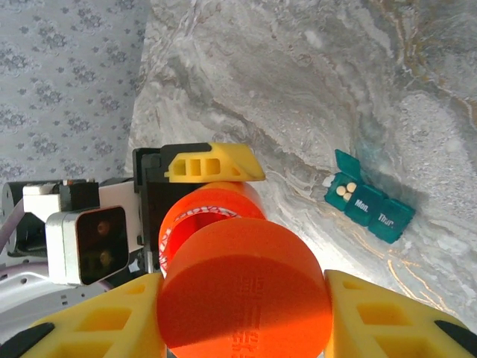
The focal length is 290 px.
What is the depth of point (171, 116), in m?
0.583
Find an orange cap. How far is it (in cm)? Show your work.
Position in the image: (244, 294)
Endpoints: (162, 287), (325, 287)
Size in the image = 325 - 162 = 163 px
True size: about 4.3 cm
Depth = focal length * true size / size in the image = 290 * 4.3 / 163 = 7.7 cm
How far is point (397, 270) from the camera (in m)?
0.305
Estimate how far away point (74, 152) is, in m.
0.700
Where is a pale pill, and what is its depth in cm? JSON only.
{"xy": [340, 190], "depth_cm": 33.3}
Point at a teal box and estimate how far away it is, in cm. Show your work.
Position in the image: (395, 215)
Endpoints: (379, 237), (402, 203)
Size in the image = sqrt((402 - 379)^2 + (237 - 203)^2) = 41 px
True size: about 4.1 cm
Depth = focal length * true size / size in the image = 290 * 4.1 / 41 = 29.0 cm
